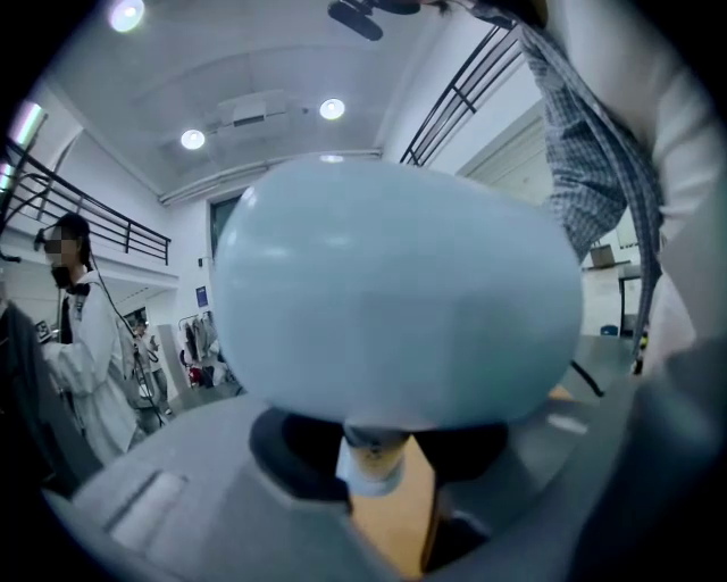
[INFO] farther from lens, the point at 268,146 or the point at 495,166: The point at 268,146.
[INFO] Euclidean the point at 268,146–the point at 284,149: 0.4 m.
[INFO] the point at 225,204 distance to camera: 3.3 m.
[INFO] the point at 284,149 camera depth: 2.9 m.
